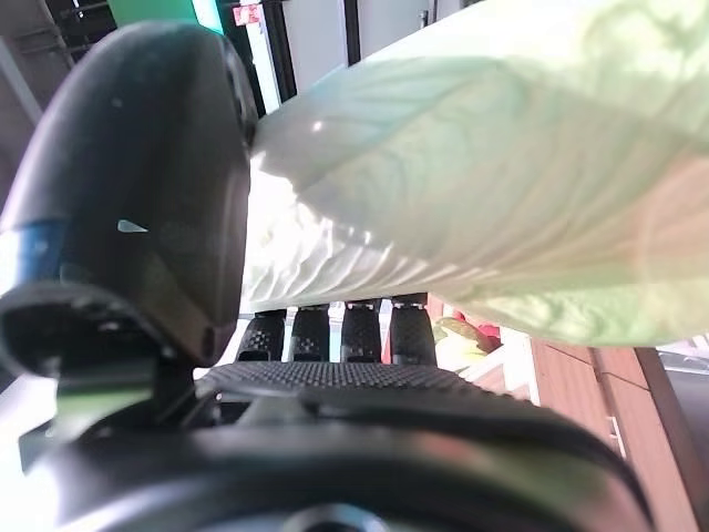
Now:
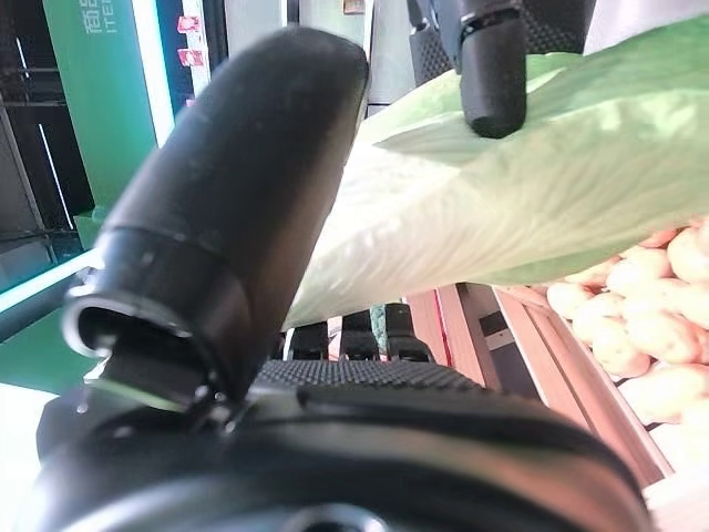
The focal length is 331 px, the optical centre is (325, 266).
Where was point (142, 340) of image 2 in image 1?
on the gripper
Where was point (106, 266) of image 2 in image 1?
moved
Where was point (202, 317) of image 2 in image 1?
on the gripper
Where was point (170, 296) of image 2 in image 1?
on the gripper
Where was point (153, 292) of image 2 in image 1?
on the gripper
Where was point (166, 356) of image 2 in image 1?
on the gripper
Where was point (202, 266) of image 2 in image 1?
on the gripper
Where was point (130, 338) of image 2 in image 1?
on the gripper
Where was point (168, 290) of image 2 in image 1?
on the gripper
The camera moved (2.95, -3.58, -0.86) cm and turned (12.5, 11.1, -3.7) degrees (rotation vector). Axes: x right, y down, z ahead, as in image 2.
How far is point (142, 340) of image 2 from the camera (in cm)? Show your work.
In image 1: it moves with the camera, so can't triangulate
Depth ≈ 5.3 cm
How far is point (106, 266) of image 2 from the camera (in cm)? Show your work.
In image 1: it moved, so can't triangulate
Depth ≈ 5.0 cm
